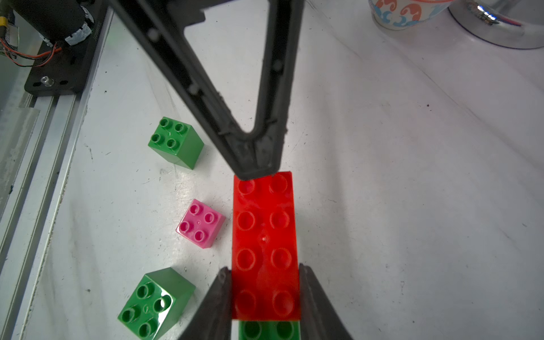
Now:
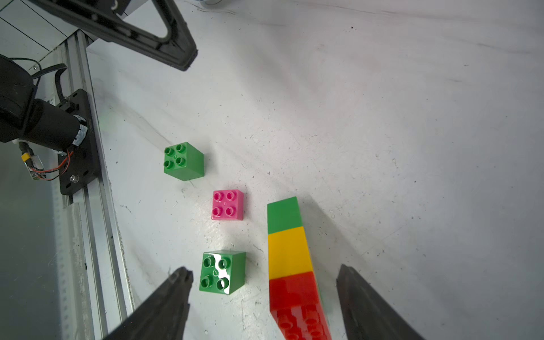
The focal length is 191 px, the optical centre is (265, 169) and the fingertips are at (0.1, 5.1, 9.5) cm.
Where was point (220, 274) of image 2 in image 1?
[151, 315]
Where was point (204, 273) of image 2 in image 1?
[132, 302]
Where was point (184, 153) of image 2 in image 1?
[182, 135]
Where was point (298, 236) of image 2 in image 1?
out of view
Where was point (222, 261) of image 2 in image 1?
[162, 300]
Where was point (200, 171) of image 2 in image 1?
[190, 164]
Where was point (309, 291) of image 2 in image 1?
out of view
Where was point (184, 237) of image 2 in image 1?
[137, 226]
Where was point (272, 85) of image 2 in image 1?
[316, 114]
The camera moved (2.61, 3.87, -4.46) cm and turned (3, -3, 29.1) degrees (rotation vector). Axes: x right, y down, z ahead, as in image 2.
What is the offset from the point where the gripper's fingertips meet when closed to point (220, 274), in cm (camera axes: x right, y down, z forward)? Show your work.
Match in image 1: (151, 315)
Lens distortion: small
Without the rotation = (151, 315) rotated by (-3, 3, -29.1) degrees = (248, 365)
Parallax in y = 365 - 274 = 91 px
Pixels from centre = 365 - 169 = 196 px
Depth = (focal length · move down - pixels from centre · move ahead) / parallax = (191 · 3.87 - 196 · (-4.46)) / 91 = (739.17 - (-874.16)) / 91 = 1613.33 / 91 = 17.7 cm
Right of the camera ≈ -4.2 cm
Down from the camera ≈ 9.1 cm
From the fingertips = (right, down, depth) - fingertips = (-4.2, 9.1, 17.7) - (0.1, 5.1, 9.5) = (-4.3, 4.0, 8.2) cm
Would the fingertips close on that exact spot? no
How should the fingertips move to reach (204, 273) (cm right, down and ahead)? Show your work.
Match in image 1: (132, 302)
Lens distortion: small
Without the rotation = (132, 302) rotated by (-3, 3, -29.1) degrees = (225, 361)
Parallax in y = 361 - 273 = 88 px
Pixels from centre = 361 - 169 = 192 px
Depth = (focal length · move down - pixels from centre · move ahead) / parallax = (191 · 3.87 - 192 · (-4.46)) / 88 = (739.17 - (-856.32)) / 88 = 1595.49 / 88 = 18.1 cm
Right of the camera ≈ -5.8 cm
Down from the camera ≈ 9.1 cm
From the fingertips = (right, down, depth) - fingertips = (-5.8, 9.1, 18.1) - (0.1, 5.1, 9.5) = (-5.9, 4.0, 8.6) cm
Would the fingertips close on that exact spot? no
